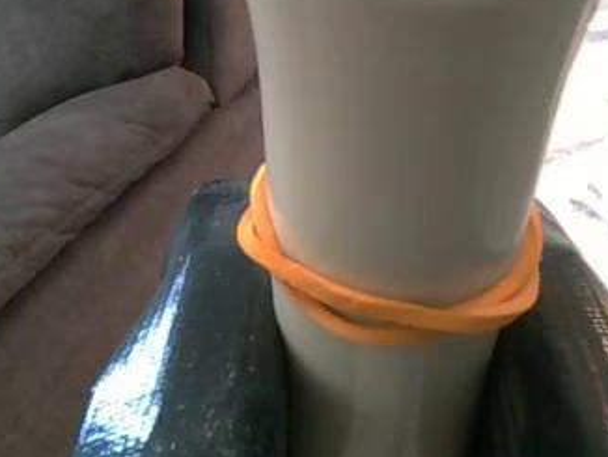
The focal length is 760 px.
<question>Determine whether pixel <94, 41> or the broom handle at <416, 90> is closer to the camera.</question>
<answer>The broom handle at <416, 90>, by the look of it.</answer>
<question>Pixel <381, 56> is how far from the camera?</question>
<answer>Roughly 6.7 cm from the viewpoint.</answer>
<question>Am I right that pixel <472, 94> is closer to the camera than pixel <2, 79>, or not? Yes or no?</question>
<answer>yes</answer>
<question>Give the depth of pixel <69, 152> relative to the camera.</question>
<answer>84.3 cm or so.</answer>
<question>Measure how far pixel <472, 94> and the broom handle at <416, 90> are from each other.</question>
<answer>My estimate is 0.5 cm.</answer>
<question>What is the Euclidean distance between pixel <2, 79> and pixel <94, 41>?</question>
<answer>Just about 14.1 cm.</answer>
